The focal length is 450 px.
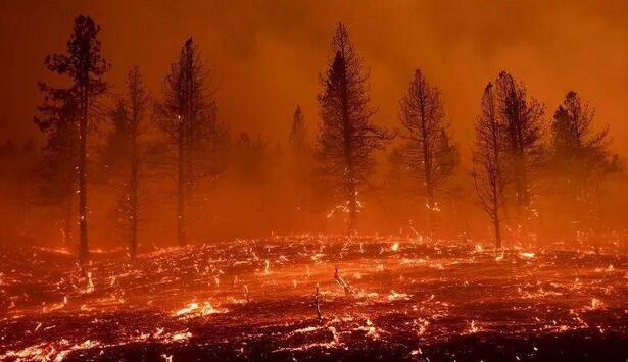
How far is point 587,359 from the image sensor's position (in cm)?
502

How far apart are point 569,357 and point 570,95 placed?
3396cm

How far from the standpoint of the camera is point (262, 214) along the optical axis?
5097cm

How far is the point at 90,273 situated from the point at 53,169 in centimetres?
2397

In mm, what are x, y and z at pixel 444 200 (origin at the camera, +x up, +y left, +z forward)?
(-2401, -16173, 55812)

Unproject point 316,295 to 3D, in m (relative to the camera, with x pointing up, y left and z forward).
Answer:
(-2.20, -0.04, 8.66)

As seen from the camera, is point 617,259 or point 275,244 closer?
point 617,259

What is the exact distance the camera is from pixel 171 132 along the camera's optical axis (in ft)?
89.0

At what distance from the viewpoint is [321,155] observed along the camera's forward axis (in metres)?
33.8

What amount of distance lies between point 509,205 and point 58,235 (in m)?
48.4

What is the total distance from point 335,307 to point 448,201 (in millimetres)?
46981

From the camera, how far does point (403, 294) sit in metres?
8.56

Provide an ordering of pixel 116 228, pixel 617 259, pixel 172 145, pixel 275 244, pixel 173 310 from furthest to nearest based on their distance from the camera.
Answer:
pixel 116 228, pixel 172 145, pixel 275 244, pixel 617 259, pixel 173 310

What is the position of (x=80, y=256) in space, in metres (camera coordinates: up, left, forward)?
(-3.30, 10.21, 19.70)

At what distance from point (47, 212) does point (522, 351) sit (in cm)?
6447

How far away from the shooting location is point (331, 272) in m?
11.9

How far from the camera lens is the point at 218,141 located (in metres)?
45.0

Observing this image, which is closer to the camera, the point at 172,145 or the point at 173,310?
the point at 173,310

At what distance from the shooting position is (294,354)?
535 cm

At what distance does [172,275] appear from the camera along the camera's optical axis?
43.3 feet

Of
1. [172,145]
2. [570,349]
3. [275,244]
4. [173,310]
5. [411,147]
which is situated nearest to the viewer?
[570,349]

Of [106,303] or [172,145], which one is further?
[172,145]

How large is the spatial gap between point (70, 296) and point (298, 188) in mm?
43796
